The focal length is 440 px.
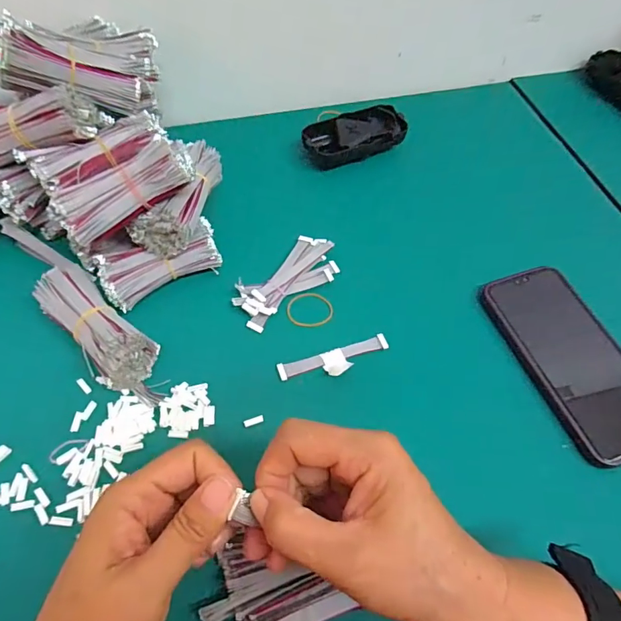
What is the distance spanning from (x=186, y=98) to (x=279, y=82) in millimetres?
120

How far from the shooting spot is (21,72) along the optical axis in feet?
0.99

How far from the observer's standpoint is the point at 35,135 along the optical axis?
0.32m

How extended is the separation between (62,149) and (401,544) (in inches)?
13.45

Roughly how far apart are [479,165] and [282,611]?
0.54 m

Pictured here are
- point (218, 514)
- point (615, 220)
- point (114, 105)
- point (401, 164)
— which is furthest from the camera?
point (401, 164)

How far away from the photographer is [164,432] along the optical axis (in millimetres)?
311

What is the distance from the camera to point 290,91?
54.3 cm

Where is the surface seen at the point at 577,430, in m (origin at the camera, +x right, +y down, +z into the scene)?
(0.193, 0.087, 0.317)

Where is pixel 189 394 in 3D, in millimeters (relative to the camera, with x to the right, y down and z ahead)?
(-89, 62, 324)

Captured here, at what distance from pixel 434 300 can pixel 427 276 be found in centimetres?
3.5

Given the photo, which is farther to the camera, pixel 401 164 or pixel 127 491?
pixel 401 164

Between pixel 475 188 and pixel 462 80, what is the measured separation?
5.53 inches

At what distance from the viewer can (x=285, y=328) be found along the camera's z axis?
364 millimetres

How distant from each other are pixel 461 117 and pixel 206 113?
0.33 m

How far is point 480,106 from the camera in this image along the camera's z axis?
0.57m

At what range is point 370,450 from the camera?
197 millimetres

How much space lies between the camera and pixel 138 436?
0.31 metres

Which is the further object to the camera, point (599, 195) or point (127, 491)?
point (599, 195)

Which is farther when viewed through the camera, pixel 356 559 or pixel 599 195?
pixel 599 195

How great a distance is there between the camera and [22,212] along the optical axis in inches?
14.02

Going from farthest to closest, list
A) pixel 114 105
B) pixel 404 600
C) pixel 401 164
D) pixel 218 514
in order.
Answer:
1. pixel 401 164
2. pixel 114 105
3. pixel 218 514
4. pixel 404 600

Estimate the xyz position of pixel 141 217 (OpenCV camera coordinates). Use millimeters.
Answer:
(-128, -70, 332)
